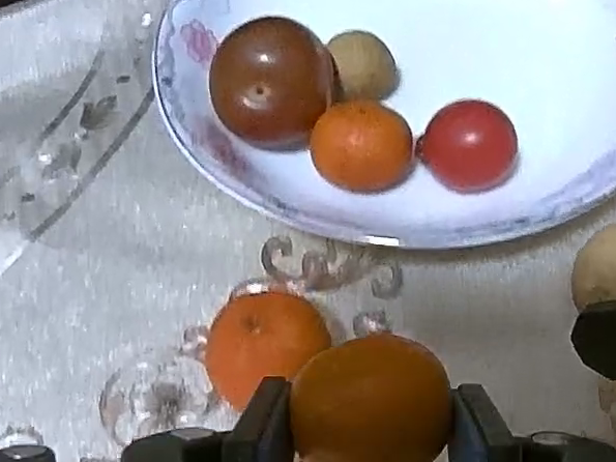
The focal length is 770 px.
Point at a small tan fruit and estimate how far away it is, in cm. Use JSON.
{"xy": [368, 73], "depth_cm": 25.7}
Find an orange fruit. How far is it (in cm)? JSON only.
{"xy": [374, 400], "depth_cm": 13.8}
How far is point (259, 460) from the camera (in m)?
0.11
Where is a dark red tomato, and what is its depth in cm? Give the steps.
Position in the image: (466, 143)
Opposite edges: (436, 112), (503, 179)
Apparent size = √((503 − 436)² + (179 − 112)²) = 95 px
True size ≈ 2.9 cm
Distance from the camera = focal length × true size / apparent size = 770 × 2.9 / 95 = 23.5 cm
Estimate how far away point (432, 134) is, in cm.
23.3
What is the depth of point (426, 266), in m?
0.24
